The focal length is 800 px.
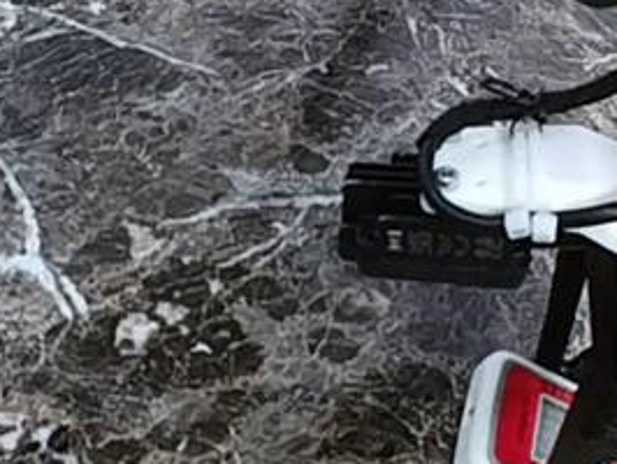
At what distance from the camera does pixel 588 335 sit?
31.5cm

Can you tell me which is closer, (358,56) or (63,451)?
(63,451)

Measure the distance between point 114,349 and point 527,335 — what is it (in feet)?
0.544

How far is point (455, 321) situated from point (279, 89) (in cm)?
12.6

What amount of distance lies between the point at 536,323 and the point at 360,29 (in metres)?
0.173

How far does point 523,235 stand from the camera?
0.201 meters

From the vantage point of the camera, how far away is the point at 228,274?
0.918ft

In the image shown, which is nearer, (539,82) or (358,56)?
(358,56)

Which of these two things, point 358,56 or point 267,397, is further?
point 358,56

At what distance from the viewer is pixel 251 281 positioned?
28.2cm

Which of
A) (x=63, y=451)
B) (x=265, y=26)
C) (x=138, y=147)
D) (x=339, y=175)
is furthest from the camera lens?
(x=265, y=26)

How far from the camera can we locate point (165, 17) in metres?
0.348

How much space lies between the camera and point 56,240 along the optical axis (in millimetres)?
261

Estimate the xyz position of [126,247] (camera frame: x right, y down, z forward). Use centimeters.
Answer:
(-6.3, 0.5, 27.0)

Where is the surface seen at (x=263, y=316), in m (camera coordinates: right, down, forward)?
(-0.015, 0.029, 0.275)

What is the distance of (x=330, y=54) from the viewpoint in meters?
0.376

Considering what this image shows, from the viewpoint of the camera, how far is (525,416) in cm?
27.4

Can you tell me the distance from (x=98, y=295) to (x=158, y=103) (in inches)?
3.78

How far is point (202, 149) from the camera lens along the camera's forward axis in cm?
31.0

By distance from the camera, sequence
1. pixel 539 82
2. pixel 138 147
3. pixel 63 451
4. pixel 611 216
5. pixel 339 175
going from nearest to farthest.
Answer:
1. pixel 611 216
2. pixel 63 451
3. pixel 138 147
4. pixel 339 175
5. pixel 539 82

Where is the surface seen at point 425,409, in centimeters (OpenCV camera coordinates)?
(4.2, 6.3, 27.8)

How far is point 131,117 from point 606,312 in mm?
192

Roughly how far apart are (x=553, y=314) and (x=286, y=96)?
0.148m
